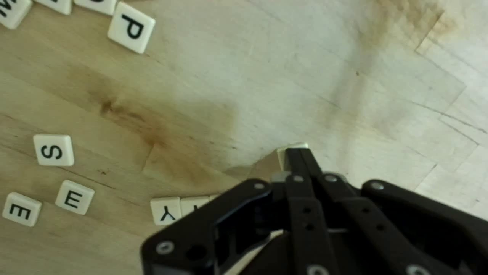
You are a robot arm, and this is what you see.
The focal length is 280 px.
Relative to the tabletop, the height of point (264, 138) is 0.0 centimetres.
